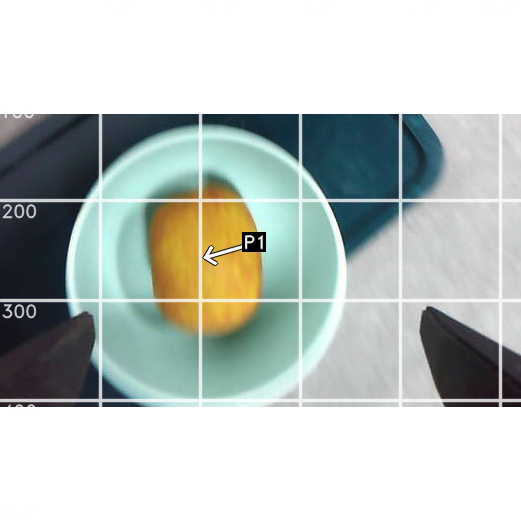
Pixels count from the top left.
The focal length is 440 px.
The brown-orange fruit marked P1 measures 5.3 centimetres across.
